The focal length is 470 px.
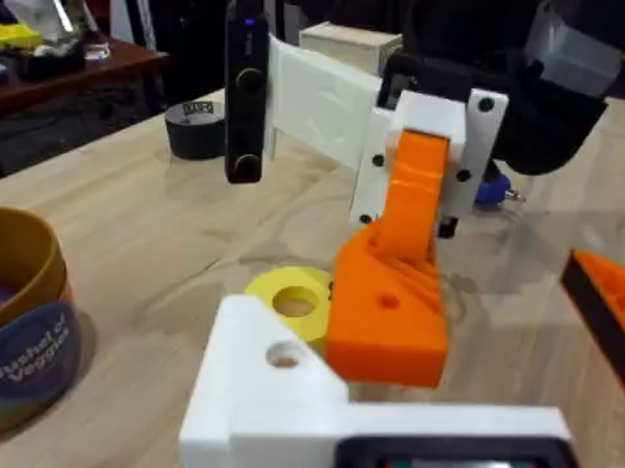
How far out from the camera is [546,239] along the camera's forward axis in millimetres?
477

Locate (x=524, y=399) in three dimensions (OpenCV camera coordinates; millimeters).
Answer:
(149, 117, 324)

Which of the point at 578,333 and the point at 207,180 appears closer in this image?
the point at 578,333

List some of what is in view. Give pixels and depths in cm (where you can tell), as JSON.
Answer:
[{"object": "yellow ring", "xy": [293, 295]}, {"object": "holder", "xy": [274, 377], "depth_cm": 12.8}]

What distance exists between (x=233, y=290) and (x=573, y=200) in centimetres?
40.4

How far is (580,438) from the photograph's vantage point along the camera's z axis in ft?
0.978

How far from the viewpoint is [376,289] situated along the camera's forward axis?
15.8 cm

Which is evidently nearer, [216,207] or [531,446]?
[531,446]

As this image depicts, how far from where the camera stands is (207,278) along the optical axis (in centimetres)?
43.6

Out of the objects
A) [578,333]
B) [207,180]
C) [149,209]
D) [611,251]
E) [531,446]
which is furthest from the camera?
[207,180]

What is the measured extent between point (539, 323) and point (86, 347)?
14.20 inches

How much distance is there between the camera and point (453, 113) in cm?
21.2

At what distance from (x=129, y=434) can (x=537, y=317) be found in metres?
0.321

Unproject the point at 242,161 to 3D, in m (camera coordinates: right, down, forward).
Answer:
(-0.052, -0.054, 0.361)

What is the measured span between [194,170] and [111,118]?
2.773 meters

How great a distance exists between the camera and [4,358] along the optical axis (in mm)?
279

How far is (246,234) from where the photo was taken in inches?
19.28

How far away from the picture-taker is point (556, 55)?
0.277 meters
